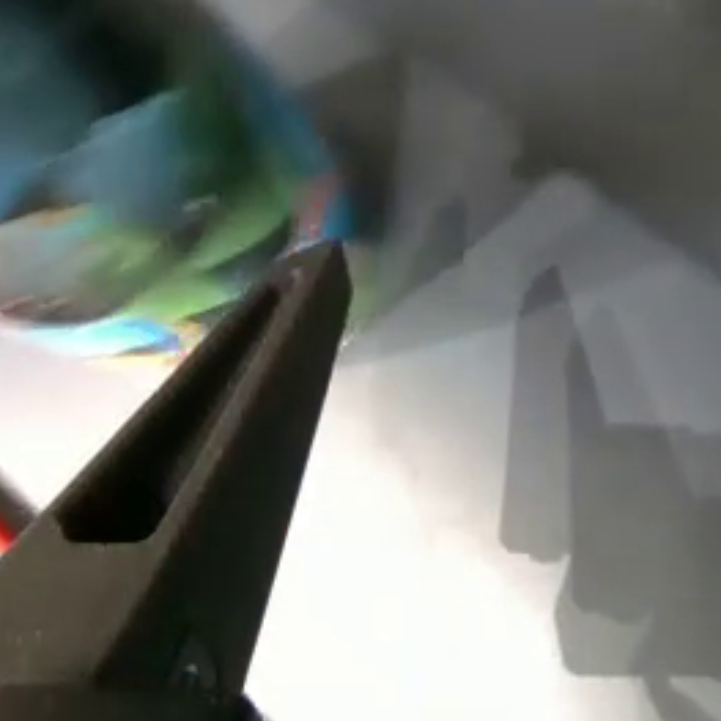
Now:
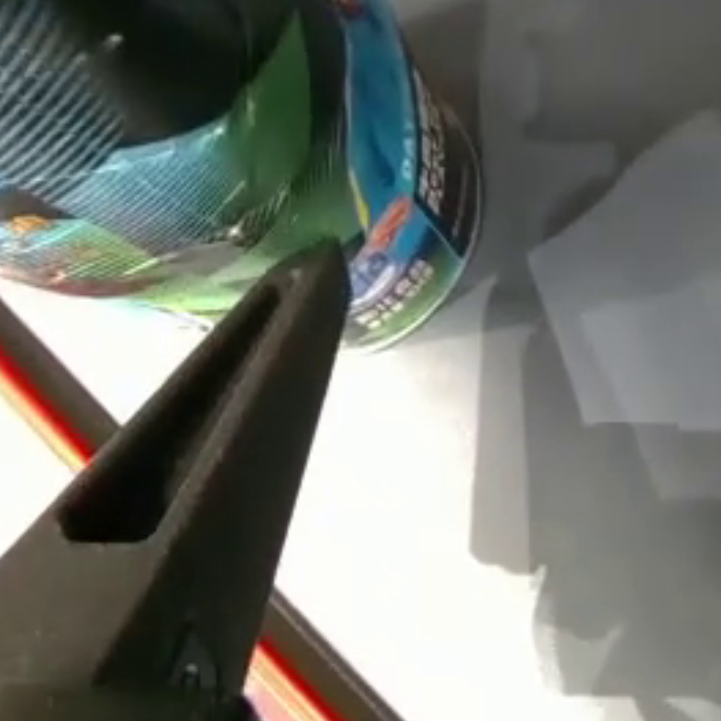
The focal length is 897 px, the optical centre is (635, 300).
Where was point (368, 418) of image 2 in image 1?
hidden
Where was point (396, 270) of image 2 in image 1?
hidden
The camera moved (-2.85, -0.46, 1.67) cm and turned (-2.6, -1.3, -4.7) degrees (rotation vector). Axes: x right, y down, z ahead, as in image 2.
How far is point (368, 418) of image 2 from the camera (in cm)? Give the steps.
Same point in image 1: hidden, so can't triangulate
Estimated depth ≈ 19.0 cm
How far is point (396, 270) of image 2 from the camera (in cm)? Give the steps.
Same point in image 1: hidden, so can't triangulate
Estimated depth ≈ 15.6 cm
